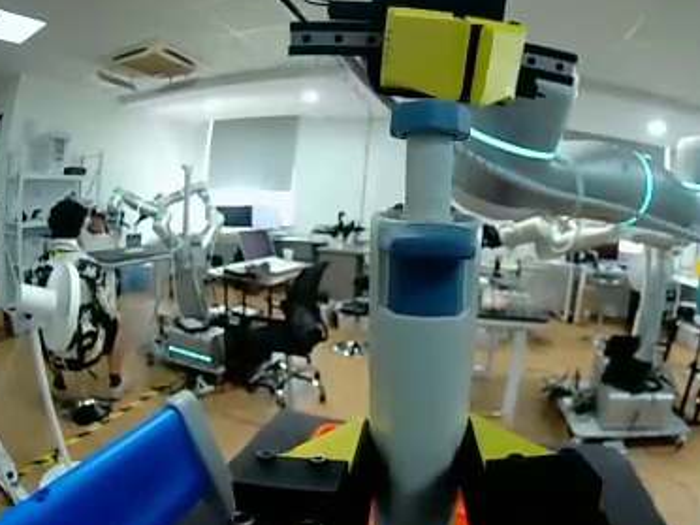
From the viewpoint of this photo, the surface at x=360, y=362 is 3.062 metres away.
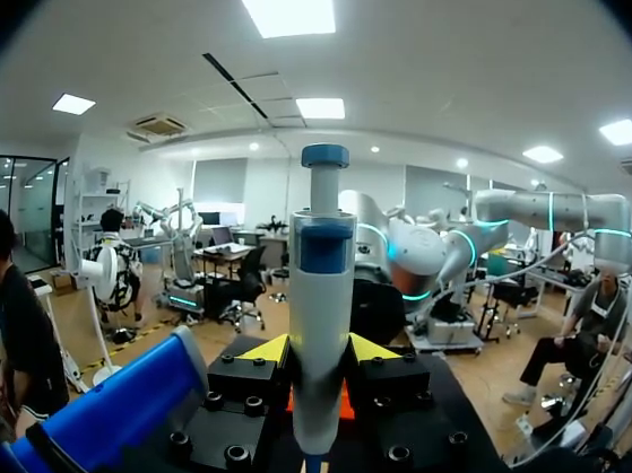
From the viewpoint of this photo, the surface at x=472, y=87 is 1.669 metres away.
